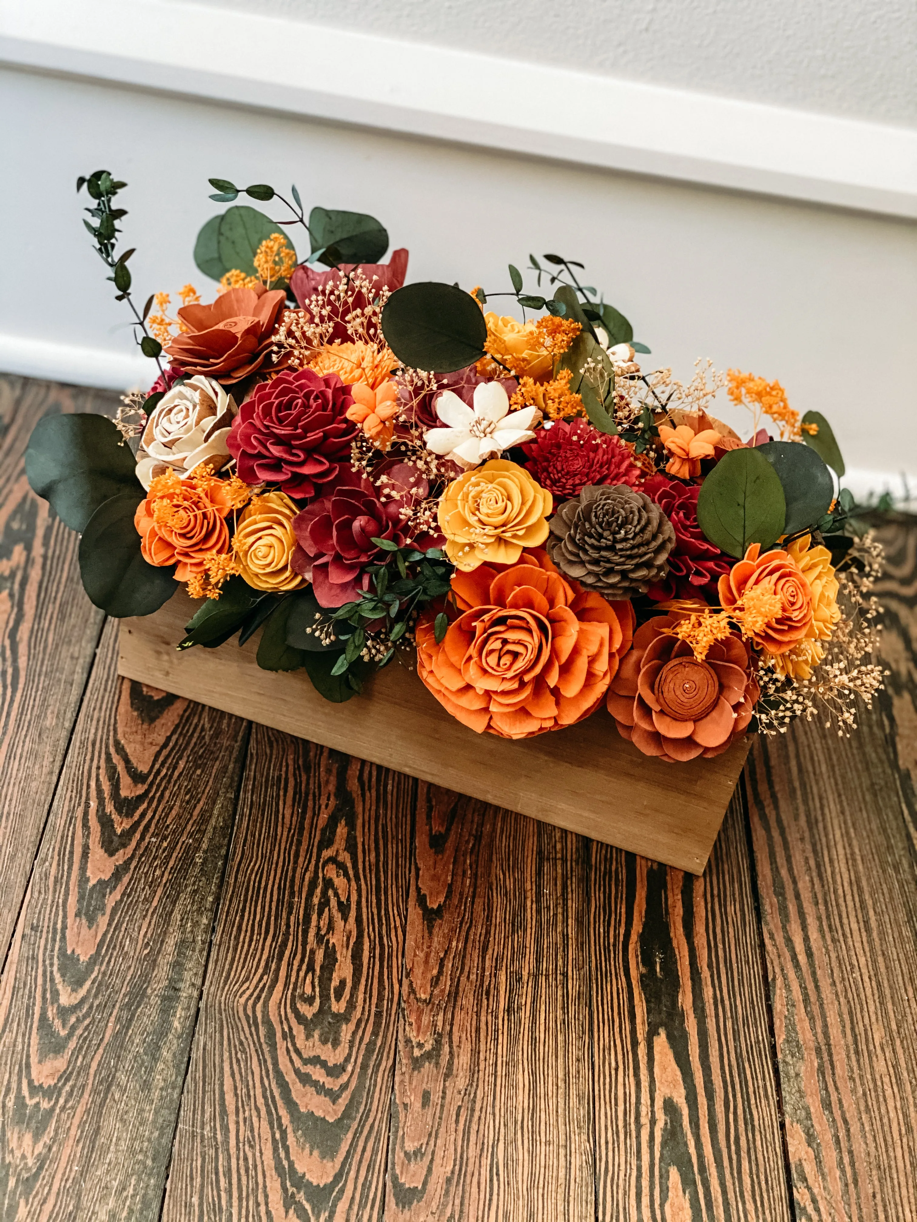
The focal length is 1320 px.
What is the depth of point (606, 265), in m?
0.850
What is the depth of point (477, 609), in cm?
57.7
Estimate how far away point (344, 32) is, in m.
0.795
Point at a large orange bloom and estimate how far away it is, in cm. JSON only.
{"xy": [522, 649], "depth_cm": 56.6}
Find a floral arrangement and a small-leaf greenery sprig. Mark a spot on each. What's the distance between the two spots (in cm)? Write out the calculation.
Floral arrangement: at (467, 495), depth ≈ 56.6 cm
Small-leaf greenery sprig: at (106, 251), depth ≈ 62.6 cm
Gap in the image plane ≈ 20.9 cm
Depth gap = 62.6 - 56.6 = 6.0 cm
Straight-line distance = sqrt(gap in the image plane^2 + depth gap^2) = sqrt(20.9^2 + 6.0^2) = 21.7 cm
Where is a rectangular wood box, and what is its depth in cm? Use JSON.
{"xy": [450, 748], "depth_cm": 65.4}
